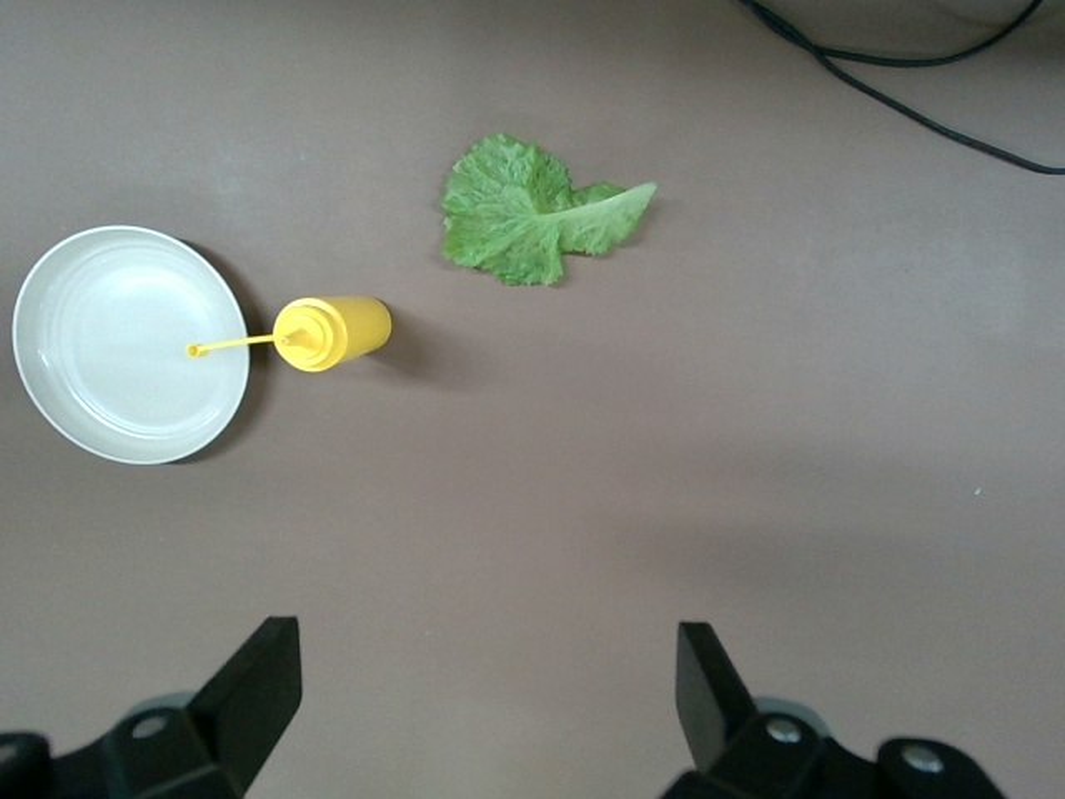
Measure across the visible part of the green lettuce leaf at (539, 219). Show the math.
Real span ≈ 14.6 cm
Opposite edges: (444, 188), (615, 245)
Apparent span = √((615 − 444)² + (245 − 188)²) = 180 px
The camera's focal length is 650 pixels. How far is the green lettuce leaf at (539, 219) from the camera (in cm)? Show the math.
Depth = focal length × real span / apparent span = 650 × 14.6 / 180 = 52.7 cm
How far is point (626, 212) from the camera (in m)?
0.50
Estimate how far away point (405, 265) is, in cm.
54.4
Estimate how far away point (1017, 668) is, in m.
0.59
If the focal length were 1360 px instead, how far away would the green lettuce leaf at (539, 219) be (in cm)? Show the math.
Depth = focal length × real span / apparent span = 1360 × 14.6 / 180 = 110.3 cm
